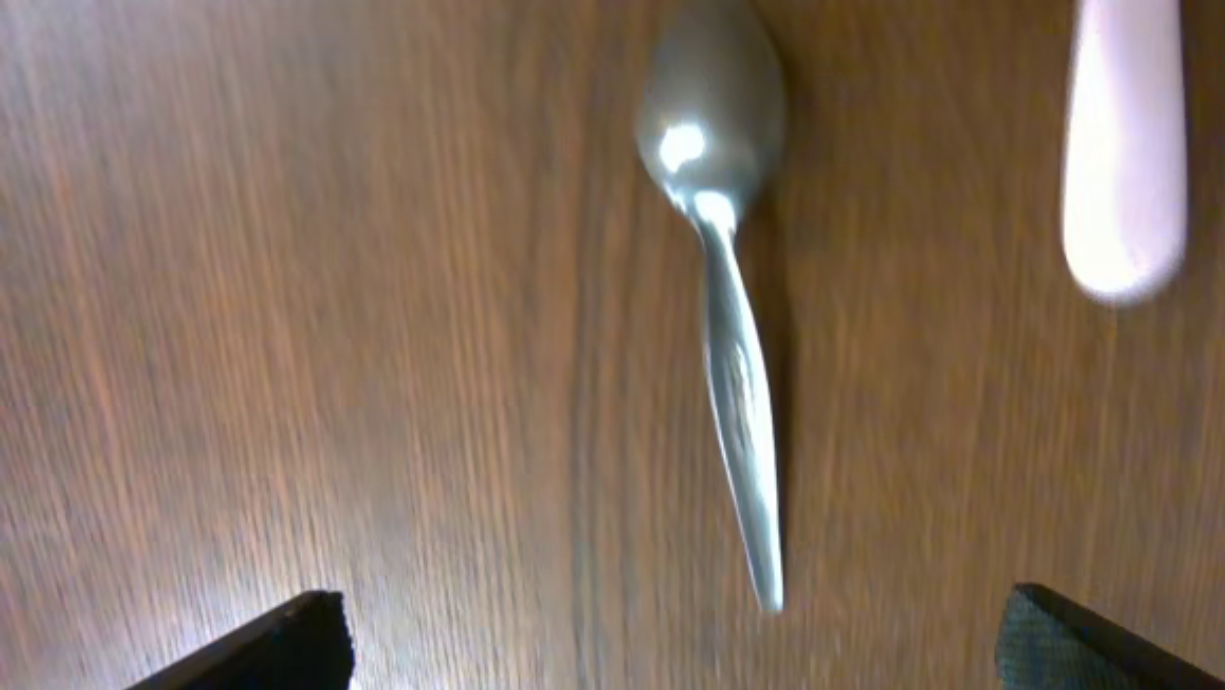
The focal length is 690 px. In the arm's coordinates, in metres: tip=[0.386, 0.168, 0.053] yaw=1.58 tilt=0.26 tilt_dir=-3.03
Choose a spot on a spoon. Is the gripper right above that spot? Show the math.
Spoon: pixel (711, 113)
Spot straight below the gripper: (682, 479)
Offset right in the picture ~ 0.006 m
Offset up in the picture ~ 0.076 m
Picture right, in the arm's axes = (cos(yaw), sin(yaw)) = (cos(1.58), sin(1.58)) = (-0.009, 1.000)
Picture up, in the arm's axes = (-sin(yaw), cos(yaw)) = (-1.000, -0.009)
Move = offset right * picture right + offset up * picture up = 0.006 * (-0.009, 1.000) + 0.076 * (-1.000, -0.009) = (-0.076, 0.005) m
Goal = tip + move = (0.386, 0.168) + (-0.076, 0.005) = (0.310, 0.173) m
Distance to move = sqrt((-0.076)**2 + 0.005**2) = 0.076 m
Lined up (within 0.02 m)? 0.076 >= 0.02, so no
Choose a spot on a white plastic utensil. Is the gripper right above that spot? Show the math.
White plastic utensil: pixel (1126, 204)
Spot straight below the gripper: (682, 479)
Offset right in the picture ~ 0.089 m
Offset up in the picture ~ 0.060 m
Picture right, in the arm's axes = (cos(yaw), sin(yaw)) = (cos(1.58), sin(1.58)) = (-0.009, 1.000)
Picture up, in the arm's axes = (-sin(yaw), cos(yaw)) = (-1.000, -0.009)
Move = offset right * picture right + offset up * picture up = 0.089 * (-0.009, 1.000) + 0.060 * (-1.000, -0.009) = (-0.061, 0.088) m
Goal = tip + move = (0.386, 0.168) + (-0.061, 0.088) = (0.325, 0.256) m
Distance to move = sqrt((-0.061)**2 + 0.088**2) = 0.107 m
Lined up (within 0.02 m)? 0.107 >= 0.02, so no
